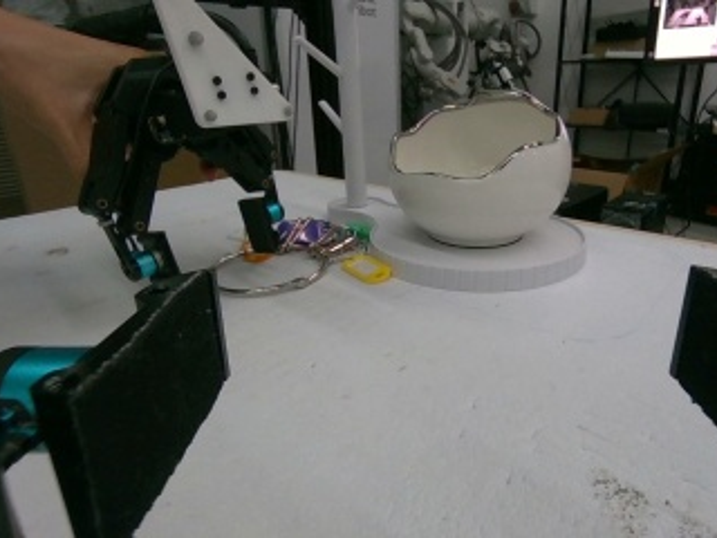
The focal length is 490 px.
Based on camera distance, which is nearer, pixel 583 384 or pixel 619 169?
pixel 583 384

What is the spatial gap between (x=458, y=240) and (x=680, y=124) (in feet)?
9.453

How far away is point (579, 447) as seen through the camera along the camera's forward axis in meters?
0.177

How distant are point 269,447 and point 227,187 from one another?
0.529m

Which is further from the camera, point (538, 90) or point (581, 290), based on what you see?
point (538, 90)

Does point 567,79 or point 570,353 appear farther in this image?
point 567,79

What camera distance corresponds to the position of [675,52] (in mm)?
1370

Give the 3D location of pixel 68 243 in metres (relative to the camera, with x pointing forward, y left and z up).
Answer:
(0.464, 0.263, 0.024)

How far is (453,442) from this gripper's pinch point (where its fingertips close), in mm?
97

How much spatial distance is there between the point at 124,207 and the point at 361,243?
17.9cm

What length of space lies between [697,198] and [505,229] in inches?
97.61

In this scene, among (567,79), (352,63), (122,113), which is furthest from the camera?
(567,79)

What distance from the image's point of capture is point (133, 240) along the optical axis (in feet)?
0.936

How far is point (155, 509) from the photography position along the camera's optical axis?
0.551ft

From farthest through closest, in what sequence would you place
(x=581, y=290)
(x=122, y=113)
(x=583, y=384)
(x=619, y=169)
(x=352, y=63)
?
(x=619, y=169) > (x=352, y=63) > (x=581, y=290) > (x=122, y=113) > (x=583, y=384)

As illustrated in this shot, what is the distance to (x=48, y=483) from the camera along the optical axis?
18.4cm

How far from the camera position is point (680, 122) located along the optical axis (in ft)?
8.266

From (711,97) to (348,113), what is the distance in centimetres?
292.4

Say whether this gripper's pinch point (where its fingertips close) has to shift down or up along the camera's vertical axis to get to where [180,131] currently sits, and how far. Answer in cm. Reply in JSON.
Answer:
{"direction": "up", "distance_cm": 8.4}

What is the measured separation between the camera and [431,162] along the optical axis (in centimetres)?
38.9

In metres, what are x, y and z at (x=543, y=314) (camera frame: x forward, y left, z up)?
(0.275, -0.108, -0.027)

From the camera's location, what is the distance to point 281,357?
0.253 meters

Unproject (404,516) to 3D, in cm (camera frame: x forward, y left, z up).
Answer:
(15.6, -1.5, -8.0)

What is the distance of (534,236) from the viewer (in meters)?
0.362

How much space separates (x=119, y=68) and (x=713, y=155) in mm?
2654

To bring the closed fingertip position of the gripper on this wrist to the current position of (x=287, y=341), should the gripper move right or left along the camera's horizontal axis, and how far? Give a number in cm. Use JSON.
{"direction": "left", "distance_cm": 5.5}

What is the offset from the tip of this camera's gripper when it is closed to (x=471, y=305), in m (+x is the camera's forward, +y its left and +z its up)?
(0.182, -0.052, -0.016)
